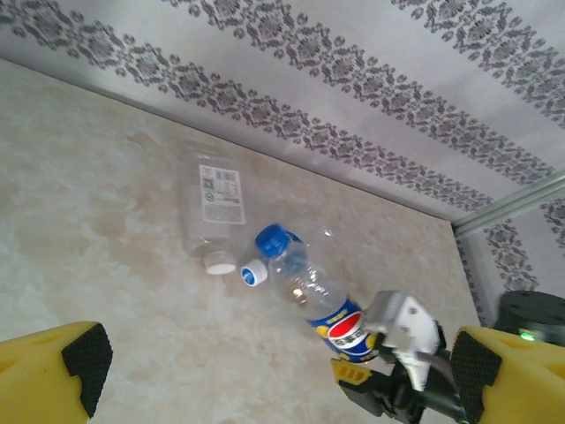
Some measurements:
right of the claw: the small blue cap at 253,274?
no
how far ahead of the gripper tips is the small blue cap at 253,274 along its axis
0.302 m
